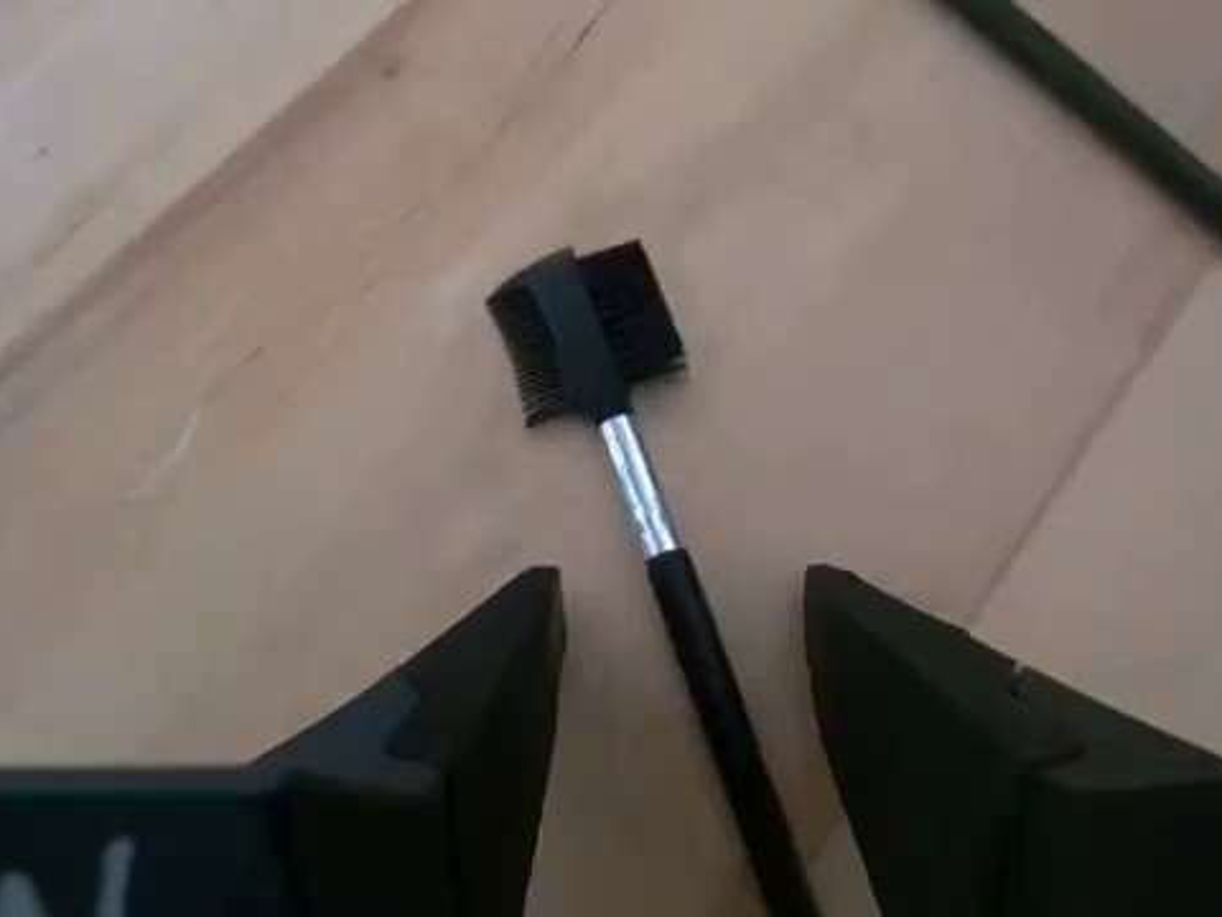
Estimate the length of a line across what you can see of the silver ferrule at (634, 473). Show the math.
Real size ≈ 1.9 cm
Endpoints: (614, 419), (663, 551)
Size in the image = √((663 - 614)² + (551 - 419)²) = 141 px
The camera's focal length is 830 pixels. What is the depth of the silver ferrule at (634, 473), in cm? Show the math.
Depth = focal length · real size / size in the image = 830 · 1.9 / 141 = 11.2 cm
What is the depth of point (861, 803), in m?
0.09
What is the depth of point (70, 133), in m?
0.14
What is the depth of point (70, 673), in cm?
10.9
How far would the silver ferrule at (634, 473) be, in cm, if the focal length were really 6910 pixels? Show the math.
Depth = focal length · real size / size in the image = 6910 · 1.9 / 141 = 93.1 cm
